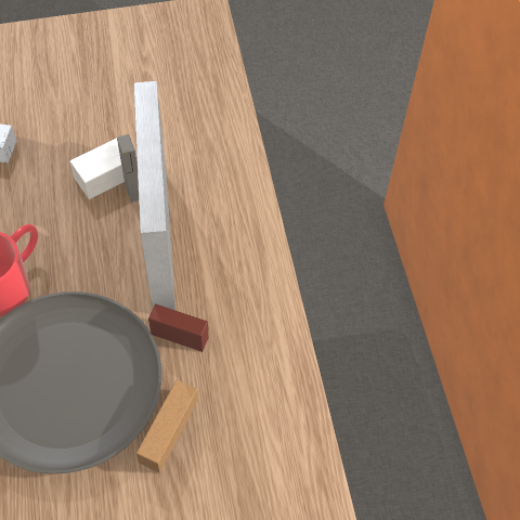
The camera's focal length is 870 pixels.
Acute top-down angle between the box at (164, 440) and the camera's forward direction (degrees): 22
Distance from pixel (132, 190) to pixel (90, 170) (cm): 6
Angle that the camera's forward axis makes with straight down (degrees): 32
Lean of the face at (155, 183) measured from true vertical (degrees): 90
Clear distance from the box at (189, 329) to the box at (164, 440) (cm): 6
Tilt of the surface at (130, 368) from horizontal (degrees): 4
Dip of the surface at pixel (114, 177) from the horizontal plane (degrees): 90
